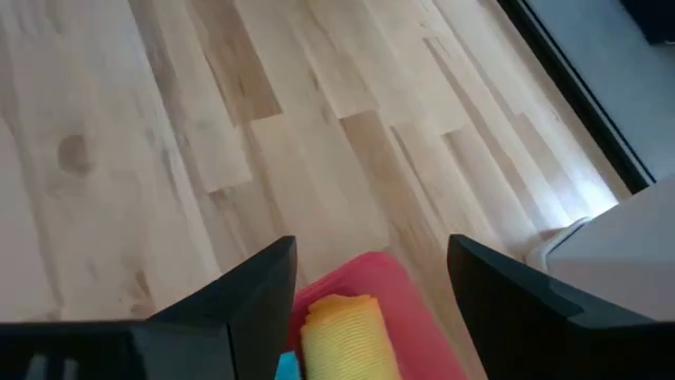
Q1. How should I move — left/right, up/down — so the gripper aims at the yellow rolled towel at (348,337)?
A1. Left: 0.7 cm, down: 9.0 cm.

Q2. Estimate how much forward motion is left before the fingertips draw level with the yellow rolled towel at (348,337).
A2. Approximately 5.7 cm.

